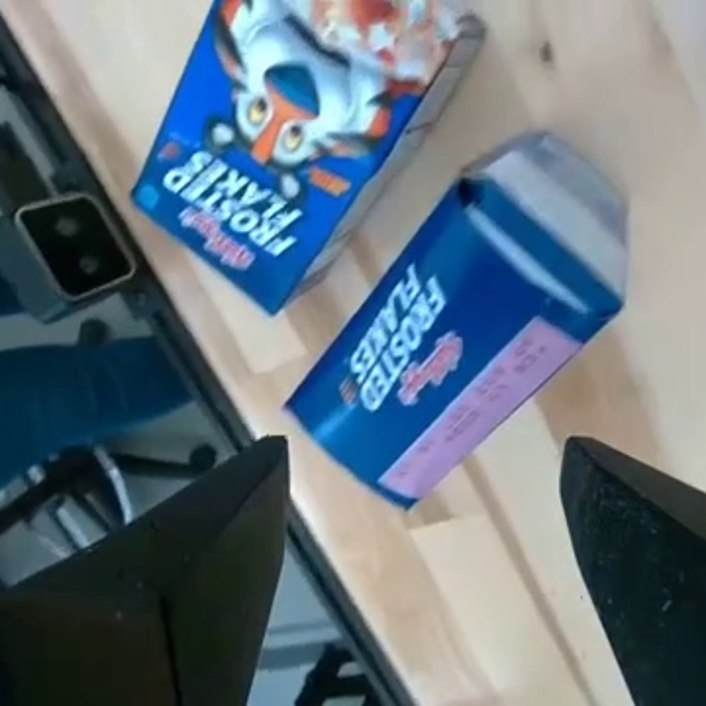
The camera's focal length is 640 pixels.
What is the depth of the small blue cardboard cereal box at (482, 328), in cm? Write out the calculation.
True span ≈ 3.7 cm
Endpoints: (399, 257), (545, 383)
Apparent span = √((545 − 399)² + (383 − 257)²) = 193 px
Distance from the camera = focal length × true span / apparent span = 640 × 3.7 / 193 = 12.3 cm
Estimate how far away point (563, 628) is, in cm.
30.0
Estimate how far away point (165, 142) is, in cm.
22.7
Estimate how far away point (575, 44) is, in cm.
20.4
